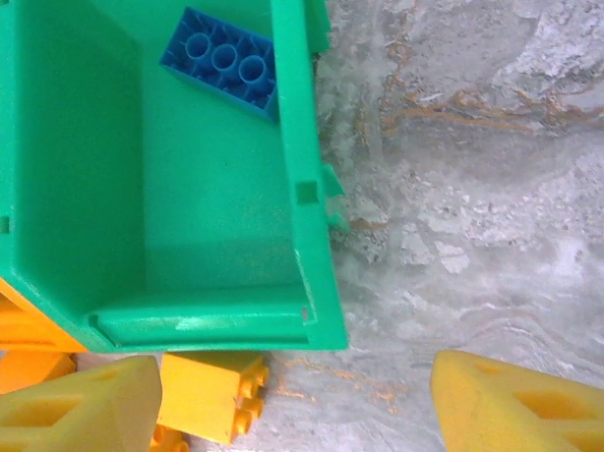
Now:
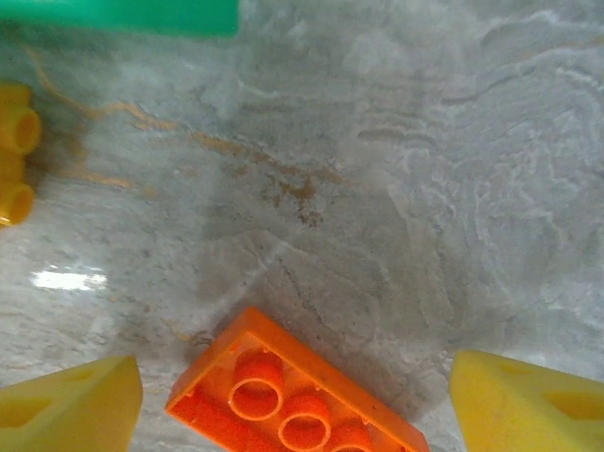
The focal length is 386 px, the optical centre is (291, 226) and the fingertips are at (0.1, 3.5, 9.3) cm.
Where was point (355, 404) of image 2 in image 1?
out of view
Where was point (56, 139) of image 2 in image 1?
[273, 376]
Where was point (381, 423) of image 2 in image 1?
out of view
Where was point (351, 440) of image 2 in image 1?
out of view
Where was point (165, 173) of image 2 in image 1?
[320, 389]
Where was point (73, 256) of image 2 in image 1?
[277, 434]
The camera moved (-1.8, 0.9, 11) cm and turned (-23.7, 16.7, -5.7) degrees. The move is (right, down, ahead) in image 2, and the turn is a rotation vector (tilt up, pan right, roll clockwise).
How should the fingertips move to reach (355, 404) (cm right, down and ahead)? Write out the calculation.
Match in image 1: out of view, so can't triangulate
Depth: about 9.8 cm
Right of the camera = (x - centre x) * depth / focal length = (355 - 291) * 9.8 / 386 = 1.6 cm
Down from the camera = (y - centre y) * depth / focal length = (404 - 226) * 9.8 / 386 = 4.5 cm
Offset = (right, down, depth) - fingertips = (1.6, 4.5, 9.8) - (0.1, 3.5, 9.3) = (1.5, 1.0, 0.5) cm
Is that point where the fingertips would close? maybe
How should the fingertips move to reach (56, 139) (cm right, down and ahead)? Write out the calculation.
Match in image 1: (273, 376)
Lens distortion: small
With the camera's turn undone = (273, 376) rotated by (23.7, -16.7, 5.7) degrees = (152, 204)
Parallax in x = 152 - 56 = 96 px
Pixels from centre = 152 - 291 = -139 px
Depth = (focal length * move right - pixels from centre * move ahead) / parallax = (386 * (-1.8) - (-139) * 11) / 96 = (-694.8 - (-1529)) / 96 = 834.2 / 96 = 8.7 cm
Right of the camera = (x - centre x) * depth / focal length = (56 - 291) * 8.7 / 386 = -5.3 cm
Down from the camera = (y - centre y) * depth / focal length = (139 - 226) * 8.7 / 386 = -2.0 cm
Offset = (right, down, depth) - fingertips = (-5.3, -2.0, 8.7) - (0.1, 3.5, 9.3) = (-5.4, -5.5, -0.6) cm
Is that point where the fingertips would close? no
